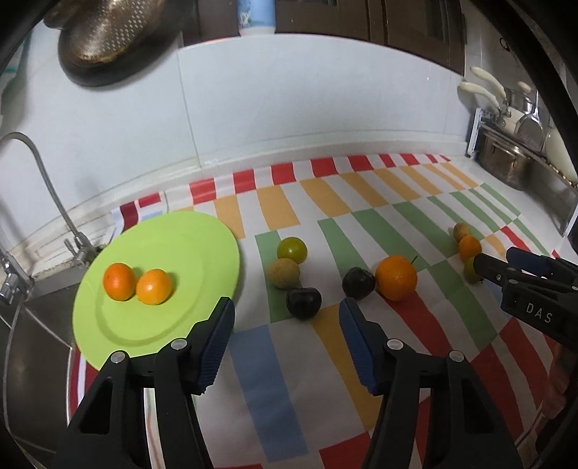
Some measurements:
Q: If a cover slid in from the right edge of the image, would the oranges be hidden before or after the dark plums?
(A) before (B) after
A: B
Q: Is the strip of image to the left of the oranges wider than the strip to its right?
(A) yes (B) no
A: B
